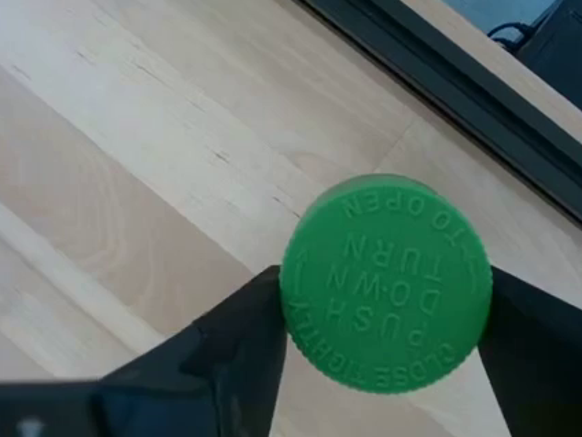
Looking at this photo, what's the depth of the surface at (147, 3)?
19.1 cm or so.
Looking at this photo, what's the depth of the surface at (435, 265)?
8.7 cm or so.
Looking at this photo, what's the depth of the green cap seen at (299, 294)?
9.3 cm or so.
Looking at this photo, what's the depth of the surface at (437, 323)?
8.9 cm or so.
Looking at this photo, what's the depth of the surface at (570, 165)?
15.0 cm or so.
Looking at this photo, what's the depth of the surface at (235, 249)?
19.2 cm or so.
